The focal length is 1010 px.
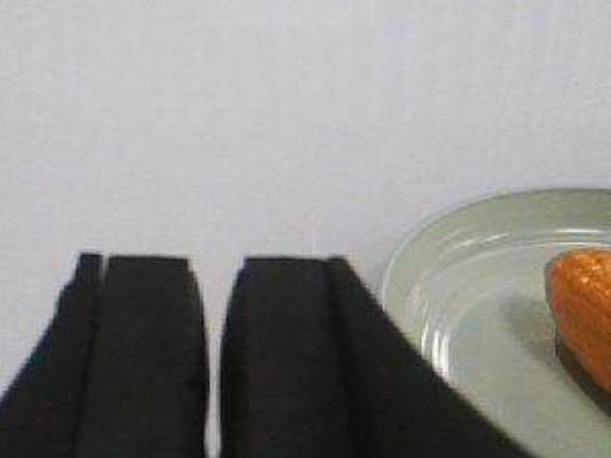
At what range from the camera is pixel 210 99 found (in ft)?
1.895

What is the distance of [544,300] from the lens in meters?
0.412

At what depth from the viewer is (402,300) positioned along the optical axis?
0.386 metres

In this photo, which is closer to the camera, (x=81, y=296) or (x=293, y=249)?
(x=81, y=296)

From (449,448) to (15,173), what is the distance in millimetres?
449

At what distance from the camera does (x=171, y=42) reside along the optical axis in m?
0.649

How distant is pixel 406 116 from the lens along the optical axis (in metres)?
0.569

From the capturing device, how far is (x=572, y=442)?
349mm

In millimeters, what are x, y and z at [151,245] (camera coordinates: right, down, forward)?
(-69, 8, 451)

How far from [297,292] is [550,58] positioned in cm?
57.3

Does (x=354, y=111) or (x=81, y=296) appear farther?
(x=354, y=111)

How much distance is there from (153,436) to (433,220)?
33.9 centimetres

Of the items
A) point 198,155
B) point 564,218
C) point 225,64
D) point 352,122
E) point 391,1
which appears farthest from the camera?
point 391,1

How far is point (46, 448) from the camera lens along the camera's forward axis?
0.262ft

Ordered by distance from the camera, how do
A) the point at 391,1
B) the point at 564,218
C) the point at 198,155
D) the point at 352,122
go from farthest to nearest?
the point at 391,1 → the point at 352,122 → the point at 198,155 → the point at 564,218

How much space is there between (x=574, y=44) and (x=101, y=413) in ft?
2.062

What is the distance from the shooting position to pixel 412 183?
50.6cm

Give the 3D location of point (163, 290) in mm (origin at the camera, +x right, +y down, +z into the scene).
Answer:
(-15, 6, 105)

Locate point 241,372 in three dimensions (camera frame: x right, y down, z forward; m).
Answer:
(-0.006, 0.013, 0.095)

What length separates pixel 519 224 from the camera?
0.439m

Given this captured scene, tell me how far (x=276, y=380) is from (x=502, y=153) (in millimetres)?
457

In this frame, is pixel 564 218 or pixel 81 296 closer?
pixel 81 296
